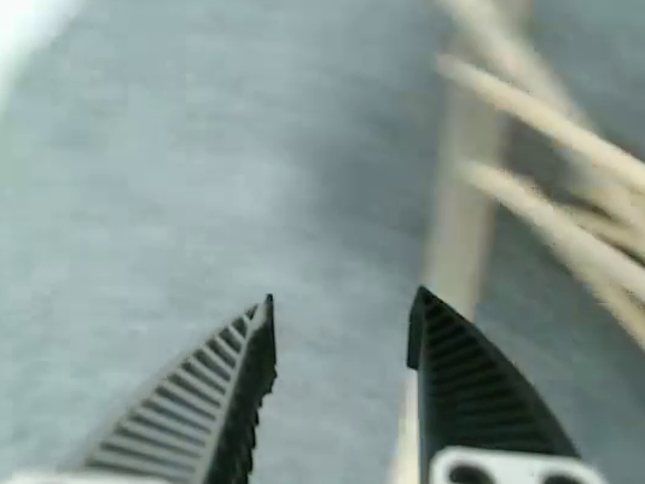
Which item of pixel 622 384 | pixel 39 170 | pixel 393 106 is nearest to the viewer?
pixel 622 384

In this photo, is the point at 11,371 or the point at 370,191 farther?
the point at 11,371

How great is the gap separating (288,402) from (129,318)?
0.07m

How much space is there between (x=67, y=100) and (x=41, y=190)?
0.04 meters

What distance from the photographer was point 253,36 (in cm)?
17.4

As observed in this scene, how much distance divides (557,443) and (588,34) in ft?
0.33

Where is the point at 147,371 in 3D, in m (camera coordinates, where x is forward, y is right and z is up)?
(0.189, -0.060, -0.044)

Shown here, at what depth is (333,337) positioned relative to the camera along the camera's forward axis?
161 mm

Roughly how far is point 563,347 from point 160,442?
0.10 m

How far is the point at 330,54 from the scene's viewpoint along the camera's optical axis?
162mm

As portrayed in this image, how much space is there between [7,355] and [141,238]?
0.08 metres

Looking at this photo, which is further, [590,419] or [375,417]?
[375,417]

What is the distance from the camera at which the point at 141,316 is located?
0.19 m

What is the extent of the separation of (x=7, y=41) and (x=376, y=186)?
0.17 meters

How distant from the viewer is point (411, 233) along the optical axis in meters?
0.15

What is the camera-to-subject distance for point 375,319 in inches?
6.15

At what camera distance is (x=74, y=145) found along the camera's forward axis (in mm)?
206

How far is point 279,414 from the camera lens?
168 mm

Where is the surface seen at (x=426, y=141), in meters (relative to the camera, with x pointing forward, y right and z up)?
(0.150, 0.029, 0.028)

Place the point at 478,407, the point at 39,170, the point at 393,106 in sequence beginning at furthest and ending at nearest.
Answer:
the point at 39,170 > the point at 393,106 > the point at 478,407

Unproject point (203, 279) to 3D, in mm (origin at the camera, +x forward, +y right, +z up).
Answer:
(180, -39, -12)

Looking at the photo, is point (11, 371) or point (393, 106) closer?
point (393, 106)

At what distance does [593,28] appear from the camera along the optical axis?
133 millimetres
